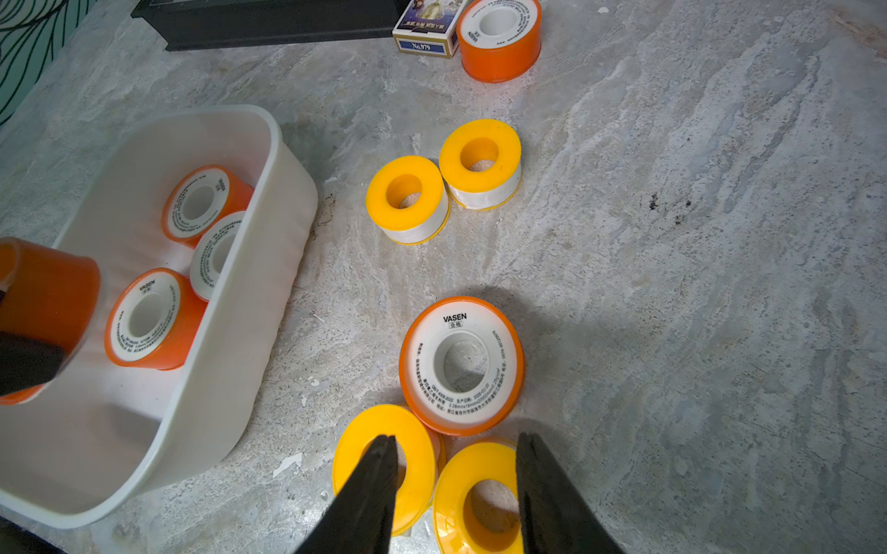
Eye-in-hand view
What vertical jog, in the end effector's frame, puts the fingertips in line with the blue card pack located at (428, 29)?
0.146 meters up.
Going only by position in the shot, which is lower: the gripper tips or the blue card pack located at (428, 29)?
The gripper tips.
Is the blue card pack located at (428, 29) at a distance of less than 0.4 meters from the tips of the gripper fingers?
Yes.
